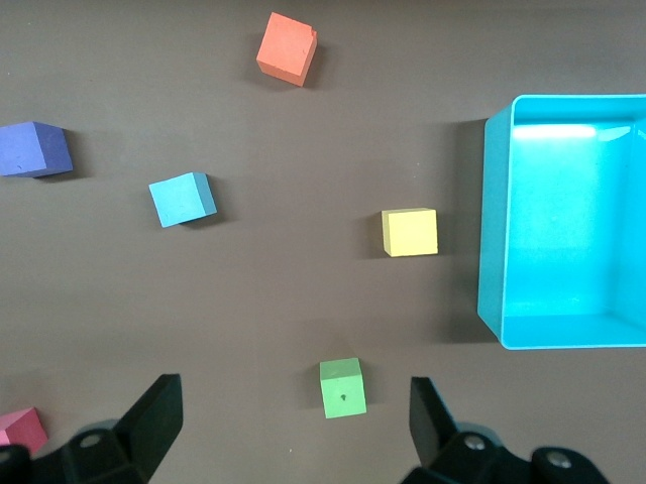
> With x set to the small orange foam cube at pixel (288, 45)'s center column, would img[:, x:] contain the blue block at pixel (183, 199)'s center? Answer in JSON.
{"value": "no"}
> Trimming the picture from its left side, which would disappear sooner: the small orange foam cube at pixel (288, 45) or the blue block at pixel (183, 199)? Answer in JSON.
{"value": "the blue block"}
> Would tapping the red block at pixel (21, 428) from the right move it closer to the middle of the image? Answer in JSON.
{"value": "no"}
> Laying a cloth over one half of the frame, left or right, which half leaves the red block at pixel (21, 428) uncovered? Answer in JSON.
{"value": "right"}
